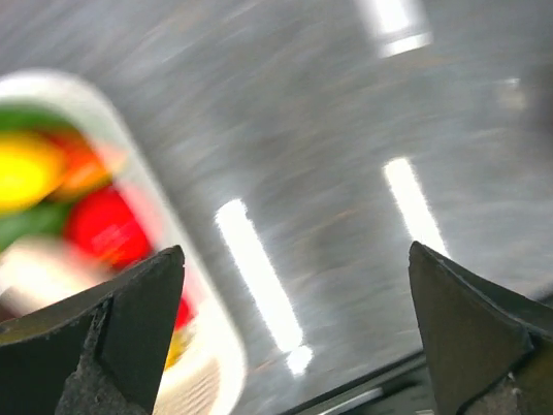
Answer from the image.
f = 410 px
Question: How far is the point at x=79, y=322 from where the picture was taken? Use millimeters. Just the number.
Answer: 83

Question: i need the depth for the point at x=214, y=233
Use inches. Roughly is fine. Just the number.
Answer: 17

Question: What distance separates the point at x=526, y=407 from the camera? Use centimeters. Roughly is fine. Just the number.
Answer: 7

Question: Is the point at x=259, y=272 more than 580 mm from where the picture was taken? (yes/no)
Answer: no

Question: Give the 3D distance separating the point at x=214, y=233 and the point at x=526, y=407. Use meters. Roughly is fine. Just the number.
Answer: 0.39

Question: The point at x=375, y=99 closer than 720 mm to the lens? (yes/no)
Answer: yes

